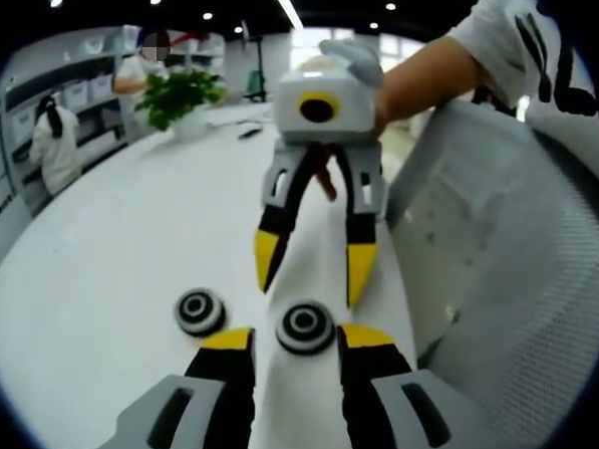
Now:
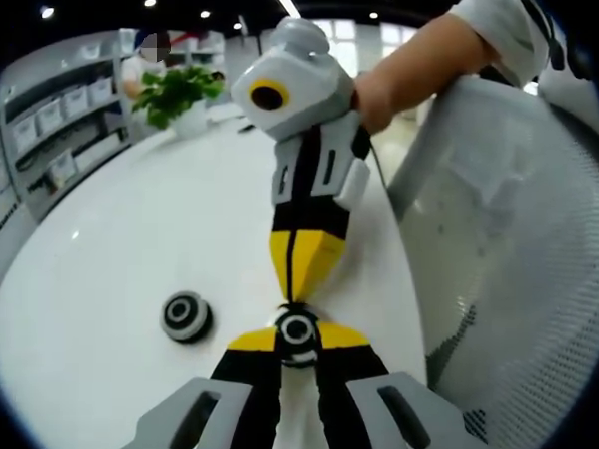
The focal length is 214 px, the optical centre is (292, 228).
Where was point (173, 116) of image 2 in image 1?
[174, 117]
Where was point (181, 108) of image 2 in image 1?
[182, 111]
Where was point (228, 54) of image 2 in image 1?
[227, 58]
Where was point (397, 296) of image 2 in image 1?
[391, 295]
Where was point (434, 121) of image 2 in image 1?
[429, 135]
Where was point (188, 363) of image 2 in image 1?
hidden
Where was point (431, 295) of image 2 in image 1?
[421, 295]
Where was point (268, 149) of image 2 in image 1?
[269, 156]
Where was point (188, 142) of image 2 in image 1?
[188, 144]
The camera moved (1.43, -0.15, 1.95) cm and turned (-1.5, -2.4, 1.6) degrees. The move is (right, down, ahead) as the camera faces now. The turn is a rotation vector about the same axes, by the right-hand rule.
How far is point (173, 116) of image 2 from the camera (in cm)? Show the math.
Match in image 1: (174, 117)
Lens distortion: too large to triangulate
Depth ≈ 59.6 cm
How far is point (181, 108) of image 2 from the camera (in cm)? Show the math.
Match in image 1: (182, 111)
Lens distortion: too large to triangulate
Depth ≈ 58.8 cm
